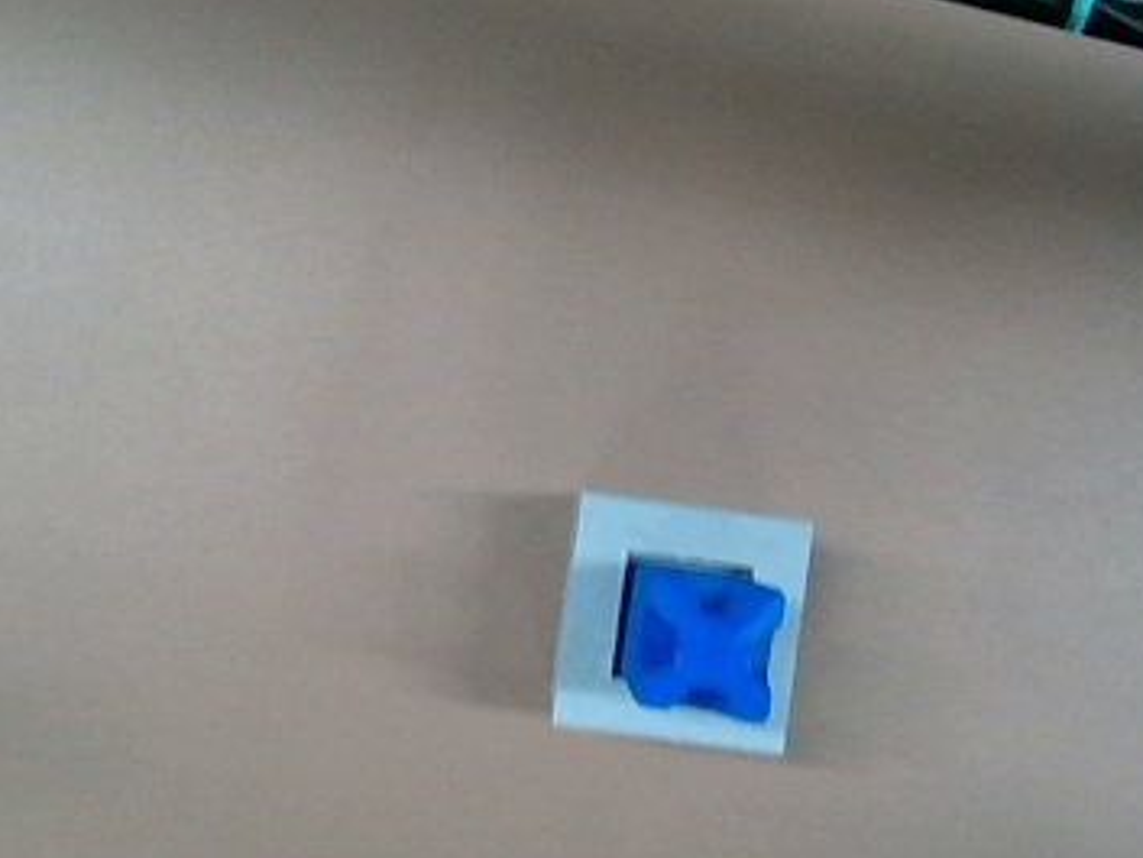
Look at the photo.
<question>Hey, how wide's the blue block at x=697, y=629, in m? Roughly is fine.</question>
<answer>about 0.05 meters</answer>
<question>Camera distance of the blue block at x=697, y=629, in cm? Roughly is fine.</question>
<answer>about 46 centimeters</answer>
